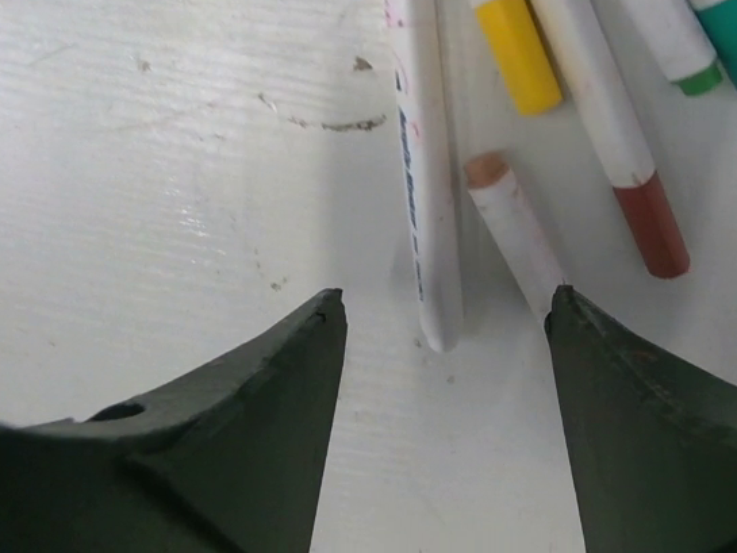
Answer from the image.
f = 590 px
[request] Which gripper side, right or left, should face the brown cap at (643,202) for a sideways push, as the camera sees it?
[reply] right
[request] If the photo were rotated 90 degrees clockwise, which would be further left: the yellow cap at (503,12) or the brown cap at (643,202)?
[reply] the brown cap
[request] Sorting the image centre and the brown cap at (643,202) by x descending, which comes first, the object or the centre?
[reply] the object
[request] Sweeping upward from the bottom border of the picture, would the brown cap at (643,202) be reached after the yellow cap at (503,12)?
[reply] no
